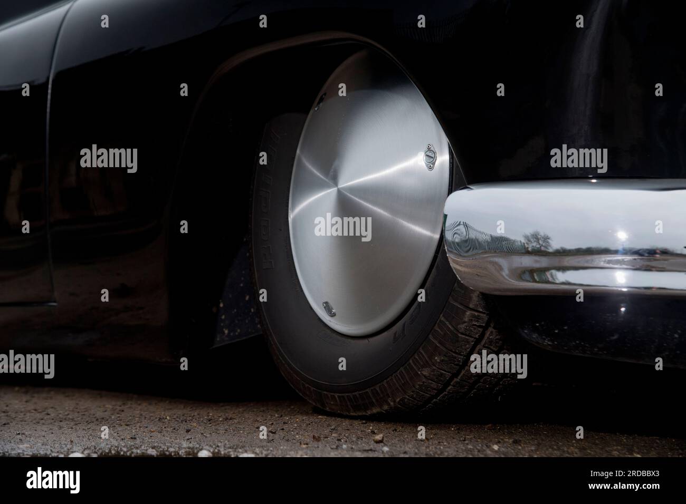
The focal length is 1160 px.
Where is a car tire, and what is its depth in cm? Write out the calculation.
Position in the image: (379, 357)
Opposite edges: (251, 214), (467, 401)
Size in pixels = √((467 − 251)² + (401 − 214)²) = 286 px
Physical size ≈ 41.7 cm
Distance from the camera = focal length × physical size / size in pixels = 1160 × 41.7 / 286 = 169.1 cm
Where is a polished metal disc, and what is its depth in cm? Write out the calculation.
Position in the image: (367, 195)
Opposite edges: (354, 335), (377, 54)
Size in pixels = √((377 − 354)² + (335 − 54)²) = 282 px
Physical size ≈ 41.3 cm
Distance from the camera = focal length × physical size / size in pixels = 1160 × 41.3 / 282 = 169.9 cm
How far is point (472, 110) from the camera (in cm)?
146.7
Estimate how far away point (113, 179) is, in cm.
184.5
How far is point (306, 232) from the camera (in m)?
1.778
